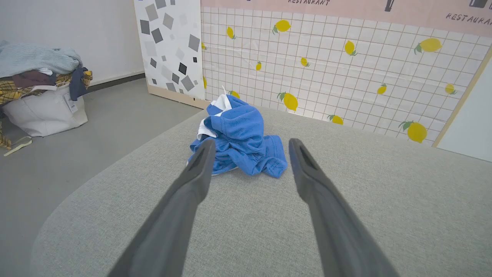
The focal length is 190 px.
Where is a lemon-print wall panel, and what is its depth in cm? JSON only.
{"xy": [346, 69], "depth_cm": 83.3}
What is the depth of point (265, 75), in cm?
100.9
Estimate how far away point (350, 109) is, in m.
0.90
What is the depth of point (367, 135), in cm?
43.0
